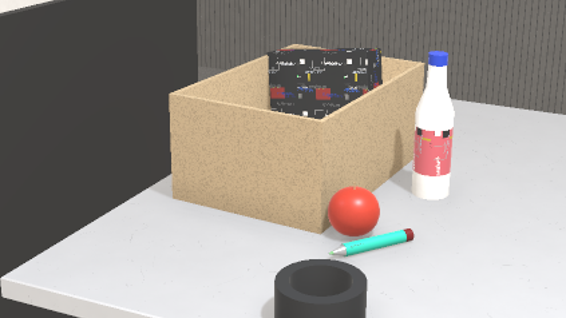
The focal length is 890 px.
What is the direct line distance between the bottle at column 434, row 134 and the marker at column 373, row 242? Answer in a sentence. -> The distance is about 0.23 meters.
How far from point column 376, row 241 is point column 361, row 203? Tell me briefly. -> ~0.06 meters
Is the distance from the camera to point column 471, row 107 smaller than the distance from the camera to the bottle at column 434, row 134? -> no
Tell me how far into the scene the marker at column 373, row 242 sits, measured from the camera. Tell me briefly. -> Around 1.23 meters.
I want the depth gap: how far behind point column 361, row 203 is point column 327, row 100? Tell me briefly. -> 0.28 meters, approximately.
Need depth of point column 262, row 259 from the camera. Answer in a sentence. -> That's 1.22 meters.
